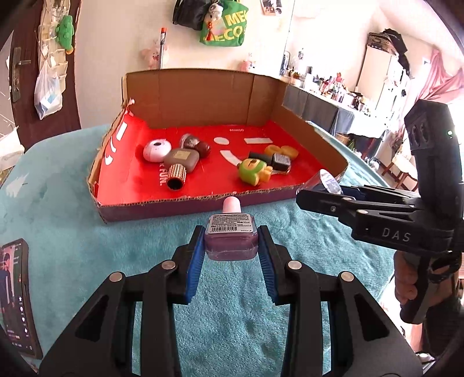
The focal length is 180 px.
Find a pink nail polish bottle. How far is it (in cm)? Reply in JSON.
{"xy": [231, 235], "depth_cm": 10.4}
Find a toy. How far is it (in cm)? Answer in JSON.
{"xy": [253, 170], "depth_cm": 24.7}
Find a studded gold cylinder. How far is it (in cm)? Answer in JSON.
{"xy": [177, 173], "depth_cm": 22.9}
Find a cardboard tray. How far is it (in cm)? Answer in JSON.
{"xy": [179, 100], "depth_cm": 34.7}
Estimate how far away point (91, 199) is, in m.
0.198
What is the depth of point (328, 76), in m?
1.465
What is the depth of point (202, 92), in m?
0.352
